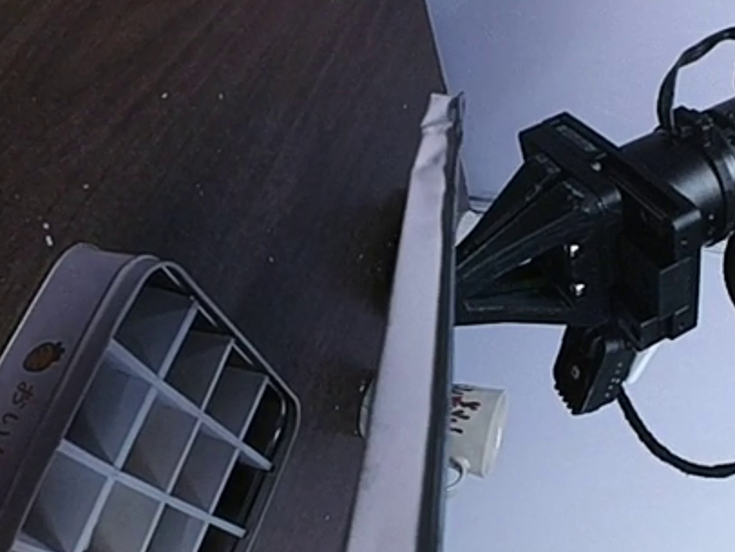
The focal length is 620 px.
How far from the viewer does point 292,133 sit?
42.6cm

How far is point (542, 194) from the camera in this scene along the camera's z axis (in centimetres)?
23.7

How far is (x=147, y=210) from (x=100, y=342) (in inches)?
4.26

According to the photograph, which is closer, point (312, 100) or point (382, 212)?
point (312, 100)

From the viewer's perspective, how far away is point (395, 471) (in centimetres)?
7.7

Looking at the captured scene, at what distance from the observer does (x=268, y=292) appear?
1.419 feet

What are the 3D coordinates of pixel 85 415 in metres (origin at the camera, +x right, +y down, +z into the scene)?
(-0.124, 0.061, 0.246)

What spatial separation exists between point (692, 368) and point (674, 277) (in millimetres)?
640

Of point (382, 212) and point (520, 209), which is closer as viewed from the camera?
point (520, 209)

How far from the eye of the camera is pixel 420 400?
8.6 cm

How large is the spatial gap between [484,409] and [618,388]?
0.290m

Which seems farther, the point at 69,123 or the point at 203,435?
the point at 203,435

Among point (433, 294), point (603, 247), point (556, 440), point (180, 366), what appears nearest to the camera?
point (433, 294)

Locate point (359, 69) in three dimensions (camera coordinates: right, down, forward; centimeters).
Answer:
(-0.7, -17.6, 50.6)

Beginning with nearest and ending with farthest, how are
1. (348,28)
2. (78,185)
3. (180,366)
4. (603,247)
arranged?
1. (603,247)
2. (78,185)
3. (180,366)
4. (348,28)

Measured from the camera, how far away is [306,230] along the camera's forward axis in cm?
46.7

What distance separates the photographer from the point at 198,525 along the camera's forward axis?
30.5 centimetres

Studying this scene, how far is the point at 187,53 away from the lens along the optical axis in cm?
31.3

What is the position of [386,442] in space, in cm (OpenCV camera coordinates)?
(0.3, 2.2, 8.1)

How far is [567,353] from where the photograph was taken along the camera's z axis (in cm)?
30.8

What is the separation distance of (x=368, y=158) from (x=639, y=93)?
1.238ft

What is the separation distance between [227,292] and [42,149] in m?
0.168

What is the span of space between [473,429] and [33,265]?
0.439 m
